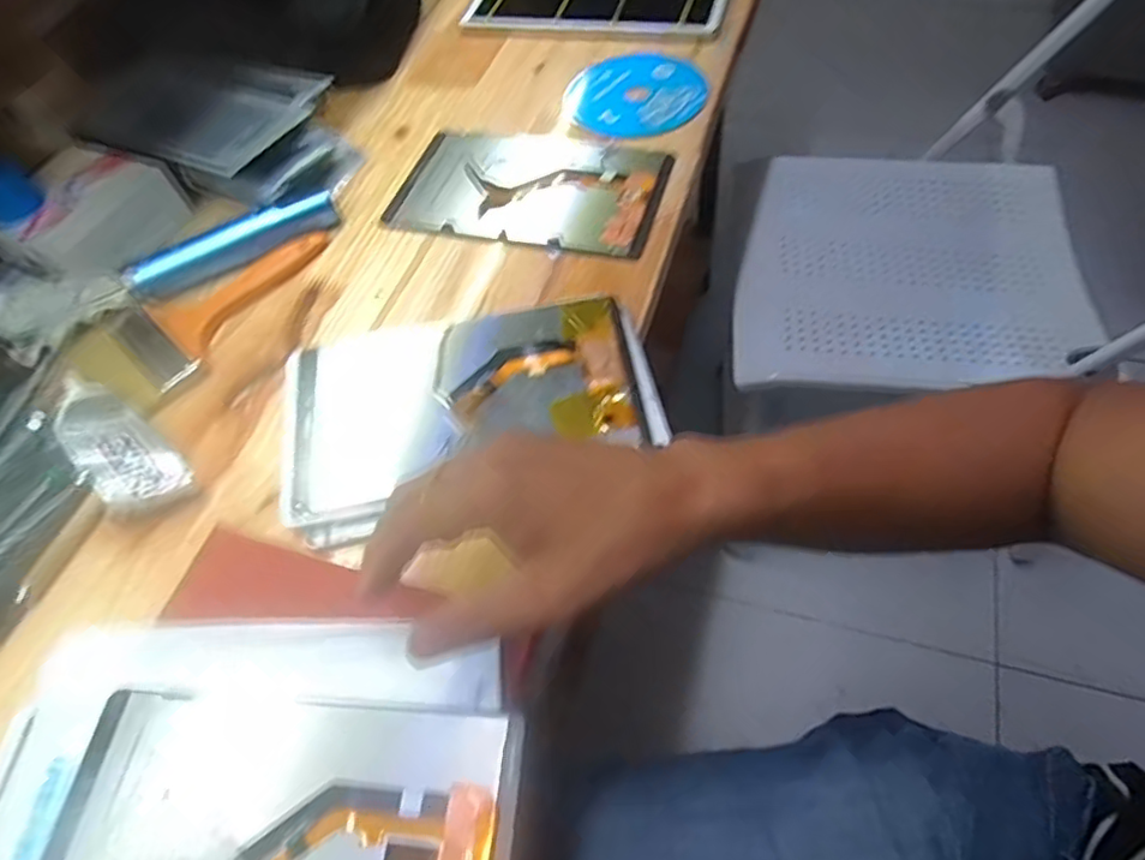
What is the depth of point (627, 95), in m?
0.588
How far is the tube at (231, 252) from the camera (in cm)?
50.2
